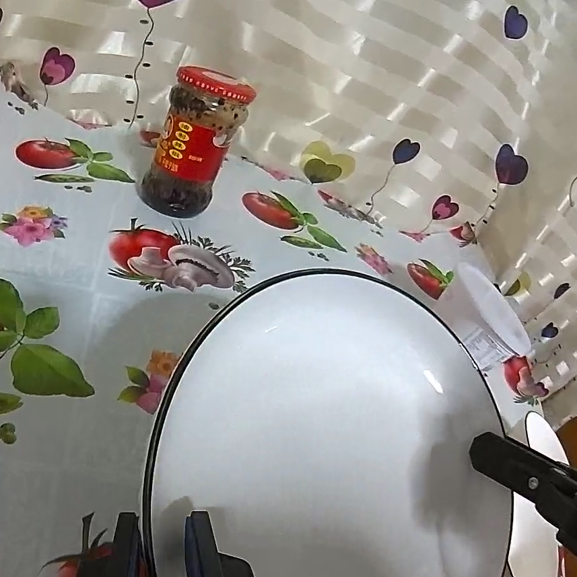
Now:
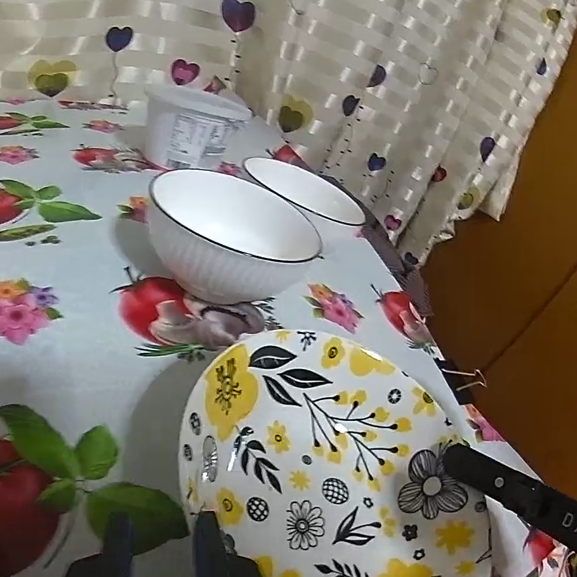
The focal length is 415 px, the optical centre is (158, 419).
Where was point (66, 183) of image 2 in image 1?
hidden
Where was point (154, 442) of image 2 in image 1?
out of view
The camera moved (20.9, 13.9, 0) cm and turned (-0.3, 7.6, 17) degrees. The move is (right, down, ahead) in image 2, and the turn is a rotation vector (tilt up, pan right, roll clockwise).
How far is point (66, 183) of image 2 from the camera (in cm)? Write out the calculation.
Match in image 1: hidden, so can't triangulate
Depth by eye ~ 33.4 cm
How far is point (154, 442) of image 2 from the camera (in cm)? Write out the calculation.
Match in image 1: out of view, so can't triangulate
Depth by eye ~ 20.7 cm
